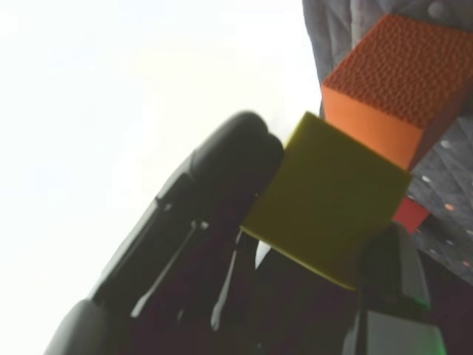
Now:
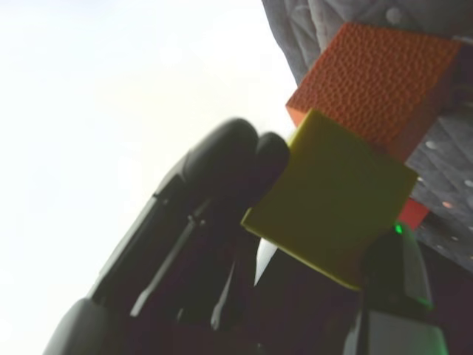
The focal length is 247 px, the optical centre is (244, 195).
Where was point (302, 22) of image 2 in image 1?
[339, 10]
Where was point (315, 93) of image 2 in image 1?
[353, 76]
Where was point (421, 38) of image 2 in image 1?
[459, 33]
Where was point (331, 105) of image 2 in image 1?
[369, 87]
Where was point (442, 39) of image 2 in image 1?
out of view
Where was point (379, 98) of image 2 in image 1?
[417, 85]
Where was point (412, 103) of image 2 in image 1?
[448, 91]
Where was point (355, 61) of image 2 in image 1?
[395, 49]
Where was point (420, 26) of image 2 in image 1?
[459, 22]
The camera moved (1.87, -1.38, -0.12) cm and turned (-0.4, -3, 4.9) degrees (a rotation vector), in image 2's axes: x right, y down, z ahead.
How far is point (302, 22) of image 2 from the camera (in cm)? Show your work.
In image 1: (339, 10)
Lens distortion: too large to triangulate
Depth by eye ≈ 12.6 cm
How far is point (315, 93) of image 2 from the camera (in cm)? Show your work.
In image 1: (353, 76)
Lens distortion: small
With the camera's turn undone = (353, 76) rotated by (0.4, 3, -4.9) degrees = (358, 61)
Disparity in x = 358 - 315 = 43 px
Pixels from centre = 358 - 244 = 114 px
Depth = (focal length · move right - pixels from centre · move ahead) / disparity = (247 · 1.87 - 114 · (-0.12)) / 43 = (461.89 - (-13.68)) / 43 = 475.57 / 43 = 11.1 cm
